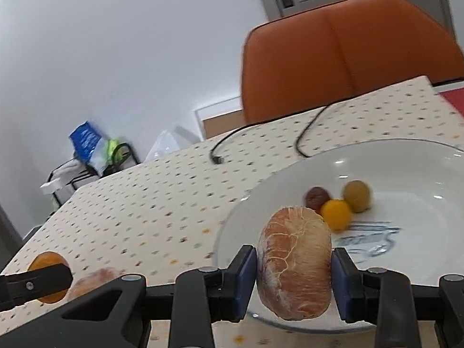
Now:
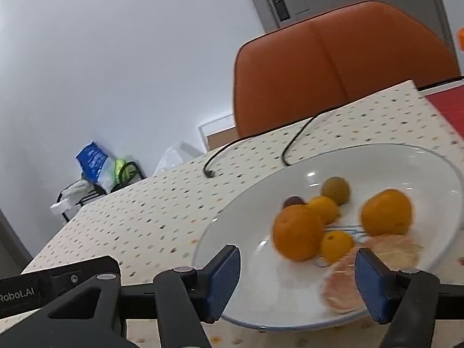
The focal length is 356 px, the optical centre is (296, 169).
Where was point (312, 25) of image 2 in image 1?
[325, 14]
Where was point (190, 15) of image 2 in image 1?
out of view
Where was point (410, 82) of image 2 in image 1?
[424, 78]
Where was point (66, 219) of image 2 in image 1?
[57, 200]
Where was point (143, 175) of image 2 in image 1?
[137, 157]
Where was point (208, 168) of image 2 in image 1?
[214, 153]
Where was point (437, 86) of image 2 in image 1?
[450, 83]
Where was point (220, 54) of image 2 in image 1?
[221, 38]
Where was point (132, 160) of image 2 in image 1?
[125, 141]
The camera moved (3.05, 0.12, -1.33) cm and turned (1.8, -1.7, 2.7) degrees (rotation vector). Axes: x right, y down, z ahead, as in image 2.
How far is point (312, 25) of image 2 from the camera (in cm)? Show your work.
In image 1: (325, 14)
Lens distortion: too large to triangulate
Depth by eye ≈ 73.7 cm
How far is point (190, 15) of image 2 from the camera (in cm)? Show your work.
In image 1: out of view, so can't triangulate
Depth by eye ≈ 161.7 cm
